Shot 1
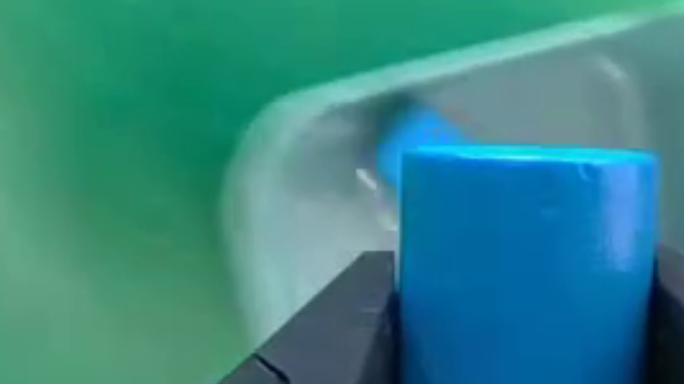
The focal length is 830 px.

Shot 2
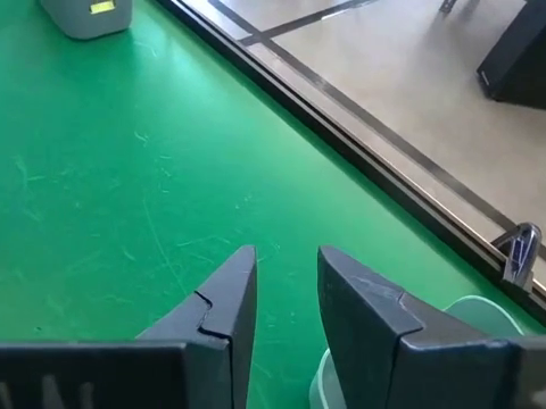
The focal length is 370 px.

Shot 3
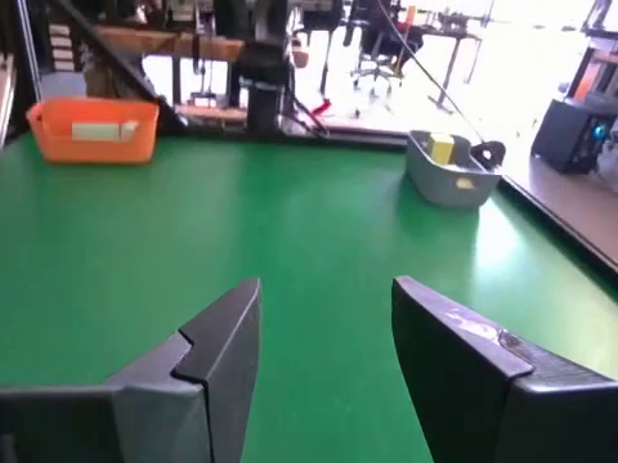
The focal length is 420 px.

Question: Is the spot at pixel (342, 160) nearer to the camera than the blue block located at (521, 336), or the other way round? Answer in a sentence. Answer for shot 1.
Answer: The closer one is the blue block located at (521, 336).

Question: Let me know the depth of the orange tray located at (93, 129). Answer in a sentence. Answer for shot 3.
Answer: I'd estimate 54 centimeters.

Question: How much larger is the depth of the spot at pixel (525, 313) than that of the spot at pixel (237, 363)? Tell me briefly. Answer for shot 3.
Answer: 32 centimeters.

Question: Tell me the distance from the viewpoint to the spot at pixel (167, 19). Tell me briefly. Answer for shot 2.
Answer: Maybe 50 centimeters.

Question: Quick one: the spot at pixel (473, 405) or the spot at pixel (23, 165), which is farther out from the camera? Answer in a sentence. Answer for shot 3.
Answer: I think the spot at pixel (23, 165).

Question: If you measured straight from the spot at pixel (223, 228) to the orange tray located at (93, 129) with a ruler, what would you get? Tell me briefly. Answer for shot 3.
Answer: Close to 25 centimeters.

